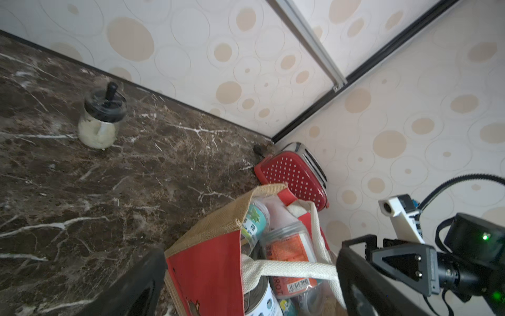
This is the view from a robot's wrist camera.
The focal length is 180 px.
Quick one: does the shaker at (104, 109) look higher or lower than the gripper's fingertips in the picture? Higher.
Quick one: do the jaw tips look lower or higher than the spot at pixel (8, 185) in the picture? Lower.
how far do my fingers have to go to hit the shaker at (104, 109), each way Left 259 mm; up 19 mm; forward 254 mm.
